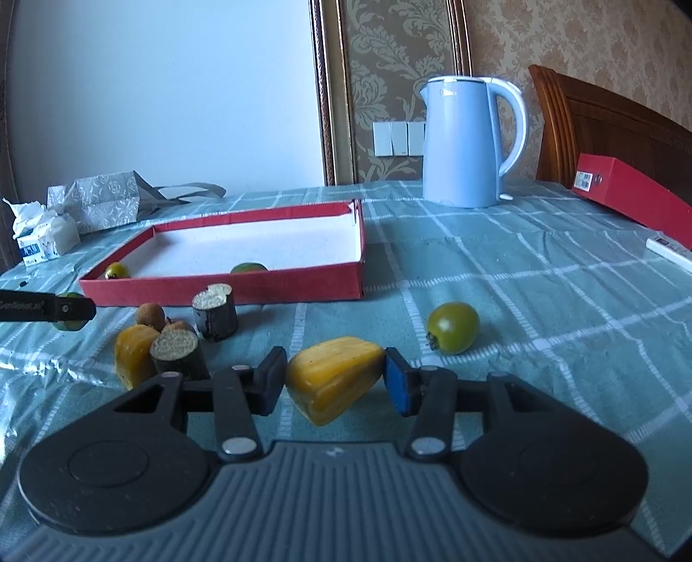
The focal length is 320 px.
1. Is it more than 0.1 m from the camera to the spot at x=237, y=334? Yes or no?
Yes
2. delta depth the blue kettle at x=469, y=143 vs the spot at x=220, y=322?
Approx. 0.24 m
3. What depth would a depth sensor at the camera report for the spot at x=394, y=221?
Approx. 0.46 m
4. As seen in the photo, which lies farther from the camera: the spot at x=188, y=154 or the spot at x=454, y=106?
The spot at x=188, y=154
